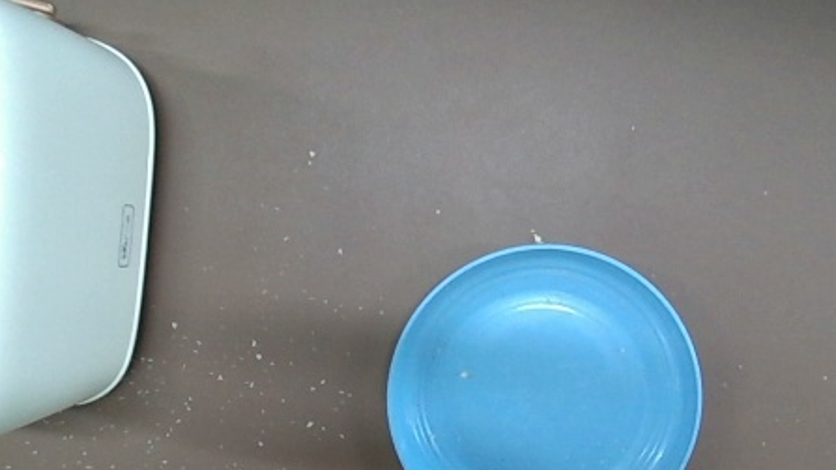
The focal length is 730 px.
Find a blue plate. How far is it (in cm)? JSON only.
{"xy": [545, 373], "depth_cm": 47.6}
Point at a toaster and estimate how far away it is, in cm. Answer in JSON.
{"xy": [4, 128], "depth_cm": 31.4}
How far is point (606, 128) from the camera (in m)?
0.465
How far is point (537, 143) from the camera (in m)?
0.466
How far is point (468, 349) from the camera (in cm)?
47.3
